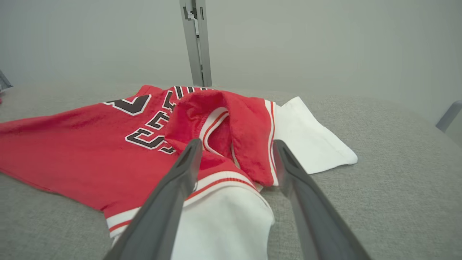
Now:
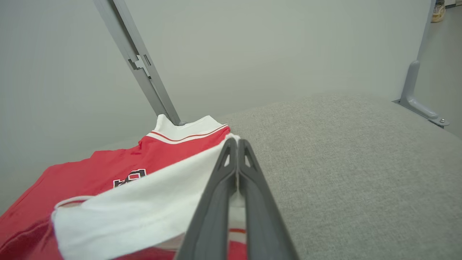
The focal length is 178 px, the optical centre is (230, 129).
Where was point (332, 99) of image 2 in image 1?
[382, 107]
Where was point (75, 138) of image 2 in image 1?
[107, 72]
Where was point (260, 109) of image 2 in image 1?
[307, 95]
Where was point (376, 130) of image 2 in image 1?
[424, 146]
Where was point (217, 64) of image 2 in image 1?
[268, 40]
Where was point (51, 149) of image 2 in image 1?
[81, 75]
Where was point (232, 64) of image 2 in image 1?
[283, 45]
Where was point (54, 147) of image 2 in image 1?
[84, 74]
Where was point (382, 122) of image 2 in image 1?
[430, 140]
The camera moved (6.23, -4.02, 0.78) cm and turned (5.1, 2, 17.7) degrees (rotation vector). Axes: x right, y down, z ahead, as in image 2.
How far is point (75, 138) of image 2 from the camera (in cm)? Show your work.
In image 1: (107, 72)
Lens distortion: too large to triangulate
Depth ≈ 70.9 cm
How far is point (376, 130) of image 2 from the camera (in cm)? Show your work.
In image 1: (424, 146)
Lens distortion: too large to triangulate
Depth ≈ 24.6 cm
